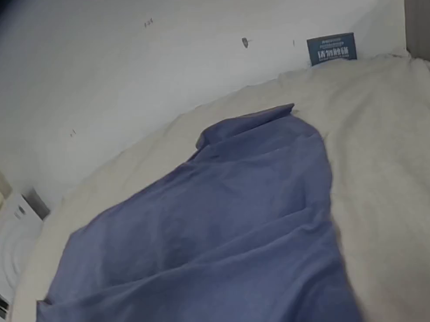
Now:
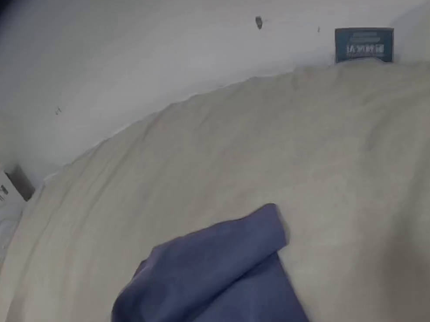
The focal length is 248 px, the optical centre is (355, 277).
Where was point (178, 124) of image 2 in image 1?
[191, 123]
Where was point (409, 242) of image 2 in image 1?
[351, 130]
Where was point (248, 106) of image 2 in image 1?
[247, 101]
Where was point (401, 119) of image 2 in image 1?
[354, 86]
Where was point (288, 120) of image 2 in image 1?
[278, 101]
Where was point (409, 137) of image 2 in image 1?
[358, 93]
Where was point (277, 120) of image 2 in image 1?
[271, 103]
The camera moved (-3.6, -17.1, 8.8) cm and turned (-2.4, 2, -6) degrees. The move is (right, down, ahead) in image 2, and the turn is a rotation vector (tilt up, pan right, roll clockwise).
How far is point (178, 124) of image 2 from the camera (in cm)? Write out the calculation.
Same point in image 1: (191, 123)
Lens distortion: too large to triangulate
Depth ≈ 43.0 cm
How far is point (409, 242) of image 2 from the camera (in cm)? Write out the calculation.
Same point in image 1: (351, 130)
Lens distortion: too large to triangulate
Depth ≈ 18.4 cm
